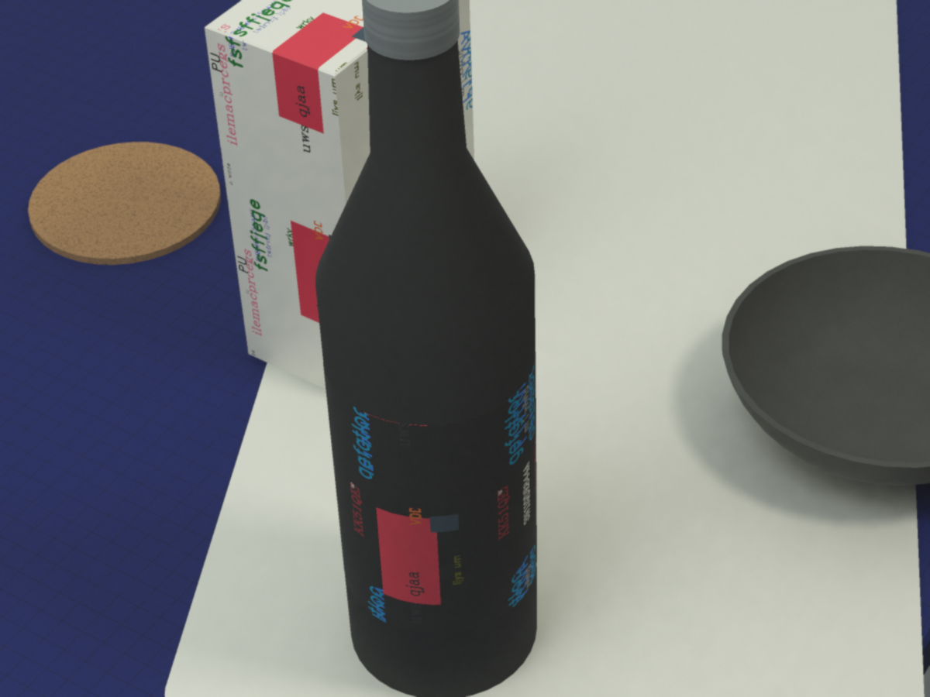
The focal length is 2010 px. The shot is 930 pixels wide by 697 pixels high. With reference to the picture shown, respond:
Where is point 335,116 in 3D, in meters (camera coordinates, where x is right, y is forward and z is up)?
(-0.052, 0.808, 0.093)

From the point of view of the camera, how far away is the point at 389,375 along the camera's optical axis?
677 mm

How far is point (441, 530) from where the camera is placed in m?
0.725

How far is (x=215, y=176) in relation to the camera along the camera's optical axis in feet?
3.432

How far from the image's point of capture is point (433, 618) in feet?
2.483

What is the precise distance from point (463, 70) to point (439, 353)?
0.245 meters

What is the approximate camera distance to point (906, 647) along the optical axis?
80.2cm

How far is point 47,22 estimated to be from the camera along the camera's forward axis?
1.169 meters

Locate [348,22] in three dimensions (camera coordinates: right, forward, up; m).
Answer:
(-0.048, 0.822, 0.133)

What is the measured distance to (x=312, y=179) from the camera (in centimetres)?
84.0

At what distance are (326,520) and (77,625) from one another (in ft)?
0.373

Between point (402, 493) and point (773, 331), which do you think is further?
point (773, 331)

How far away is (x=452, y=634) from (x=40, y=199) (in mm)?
393

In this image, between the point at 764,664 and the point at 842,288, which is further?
the point at 842,288

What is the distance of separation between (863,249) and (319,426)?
0.861 feet

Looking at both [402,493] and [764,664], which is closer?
[402,493]

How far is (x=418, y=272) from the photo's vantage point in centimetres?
65.7
